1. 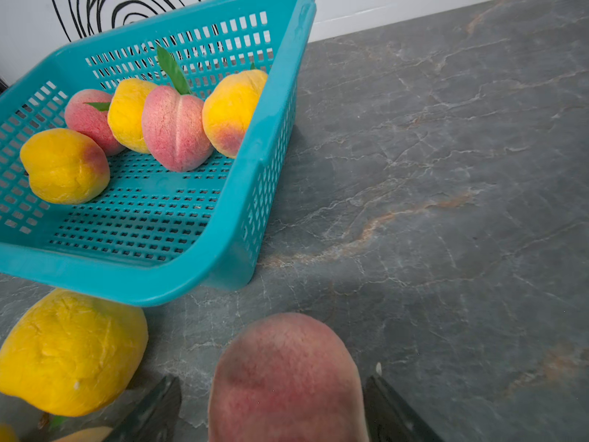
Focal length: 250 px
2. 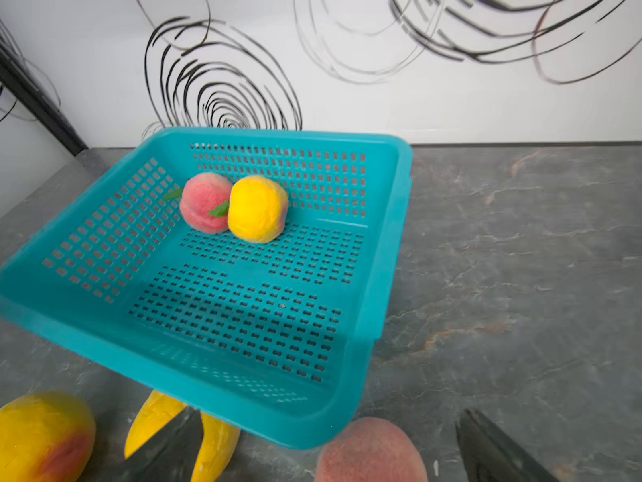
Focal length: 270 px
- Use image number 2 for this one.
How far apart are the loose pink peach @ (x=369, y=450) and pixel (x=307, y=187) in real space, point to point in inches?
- about 10.4 inches
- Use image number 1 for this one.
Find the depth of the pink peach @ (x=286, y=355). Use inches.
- about 3.9 inches
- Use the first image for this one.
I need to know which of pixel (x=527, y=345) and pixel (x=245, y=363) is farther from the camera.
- pixel (x=527, y=345)
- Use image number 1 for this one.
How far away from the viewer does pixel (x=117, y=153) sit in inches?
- about 12.1 inches
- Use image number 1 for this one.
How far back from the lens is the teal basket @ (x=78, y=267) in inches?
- about 3.7 inches
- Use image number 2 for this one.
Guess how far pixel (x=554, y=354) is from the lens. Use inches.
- about 8.9 inches
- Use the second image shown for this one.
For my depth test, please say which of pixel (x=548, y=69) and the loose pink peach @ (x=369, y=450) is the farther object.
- pixel (x=548, y=69)
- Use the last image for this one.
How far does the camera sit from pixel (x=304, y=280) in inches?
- about 12.6 inches
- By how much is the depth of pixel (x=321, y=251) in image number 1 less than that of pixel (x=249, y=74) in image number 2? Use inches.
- 10.9 inches
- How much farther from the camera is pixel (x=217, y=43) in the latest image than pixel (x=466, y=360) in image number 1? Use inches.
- 12.0 inches
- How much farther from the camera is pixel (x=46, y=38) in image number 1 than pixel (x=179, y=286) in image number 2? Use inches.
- 3.9 inches
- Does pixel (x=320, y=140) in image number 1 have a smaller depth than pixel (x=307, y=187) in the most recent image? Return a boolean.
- true
